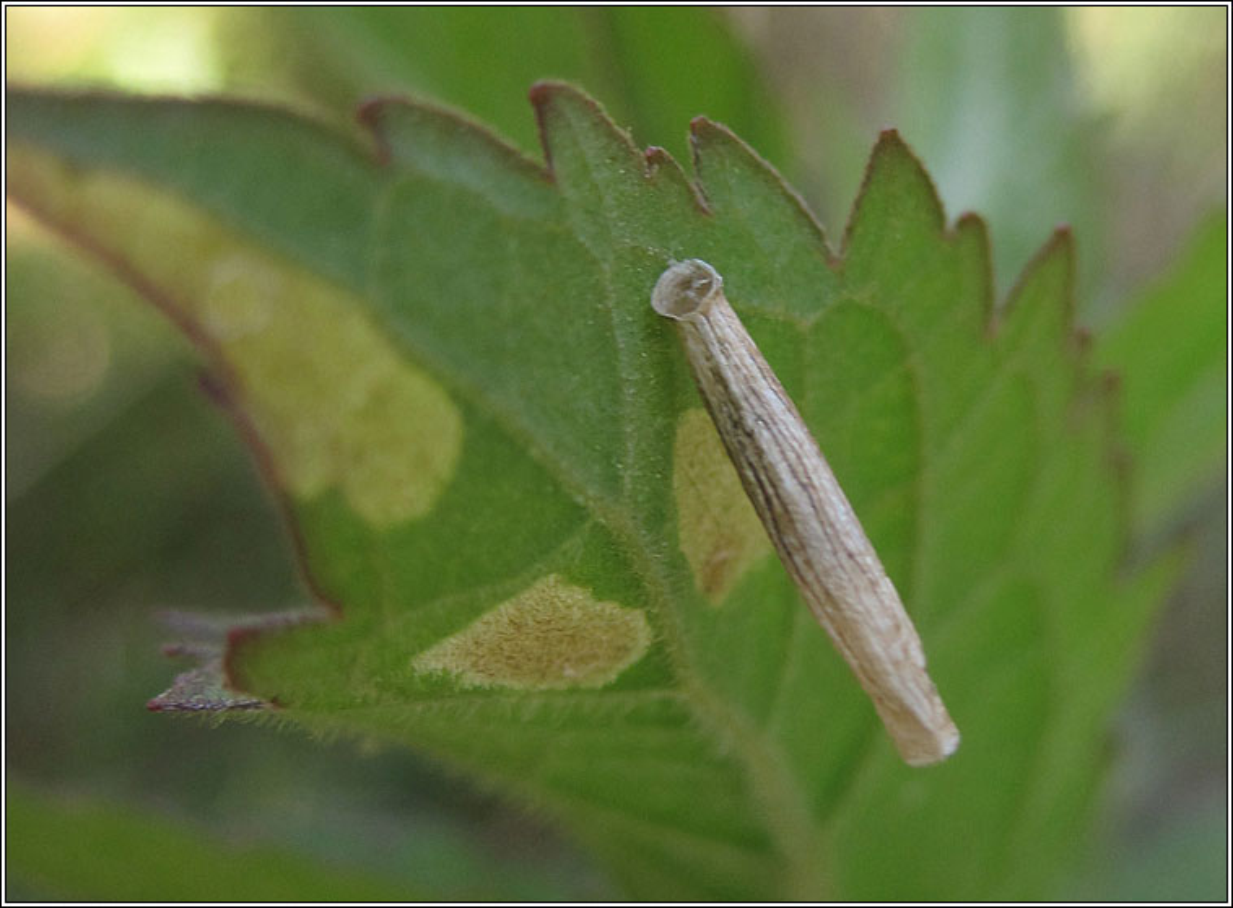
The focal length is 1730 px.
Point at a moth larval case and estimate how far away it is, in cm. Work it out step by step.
Location: (807, 513)
Edges: (675, 264), (939, 757)
Apparent size = sqrt((939 - 675)^2 + (757 - 264)^2) = 559 px
True size: about 1.0 cm
Distance from the camera = focal length * true size / apparent size = 1730 * 1.0 / 559 = 3.1 cm
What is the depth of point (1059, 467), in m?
0.039
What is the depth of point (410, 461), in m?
0.033
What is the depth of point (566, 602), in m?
0.032
